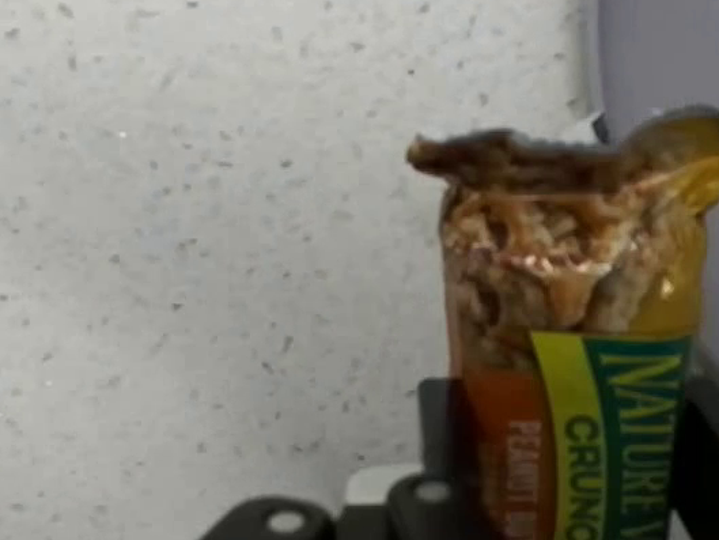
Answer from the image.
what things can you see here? a wrapped snack bar, black gripper fingers, a speckled white surface
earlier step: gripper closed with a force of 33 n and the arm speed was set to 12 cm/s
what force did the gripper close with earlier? it closed with a force of 33 n.
Need depth of the snack bar at (570, 264) from the camera. 14.2 cm
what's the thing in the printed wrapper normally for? it's normally eaten as a quick snack.
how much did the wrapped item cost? can't tell from the photo
